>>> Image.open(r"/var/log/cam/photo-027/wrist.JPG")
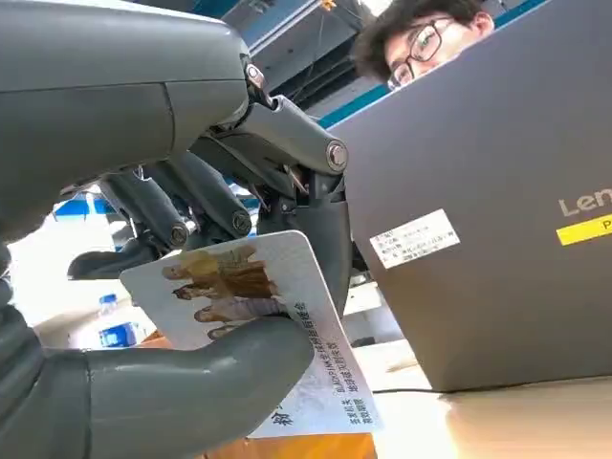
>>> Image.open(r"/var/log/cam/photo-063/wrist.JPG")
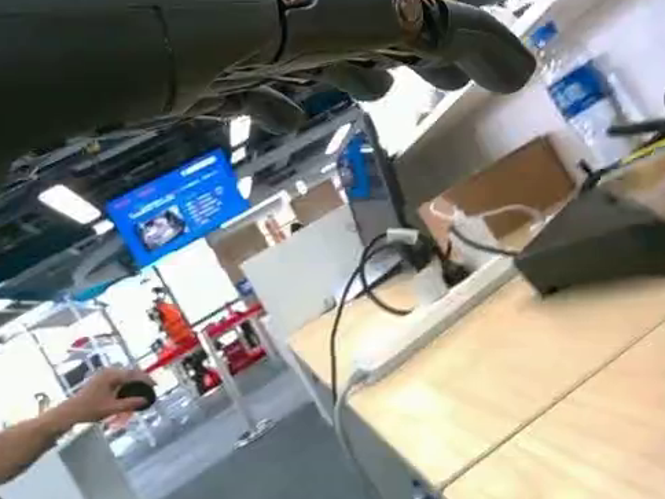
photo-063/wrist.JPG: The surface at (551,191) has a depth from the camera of 104.8 cm.
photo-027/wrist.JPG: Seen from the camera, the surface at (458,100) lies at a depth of 27.5 cm.
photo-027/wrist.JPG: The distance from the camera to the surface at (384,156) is 31.1 cm.
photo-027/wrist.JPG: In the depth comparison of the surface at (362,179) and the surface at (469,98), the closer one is the surface at (469,98).
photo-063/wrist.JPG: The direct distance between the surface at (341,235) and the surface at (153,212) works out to 486.9 cm.
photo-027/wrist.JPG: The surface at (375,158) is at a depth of 31.4 cm.
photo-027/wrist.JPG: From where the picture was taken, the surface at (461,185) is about 29.8 cm away.
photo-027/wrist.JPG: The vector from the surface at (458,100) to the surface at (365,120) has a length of 6.6 cm.
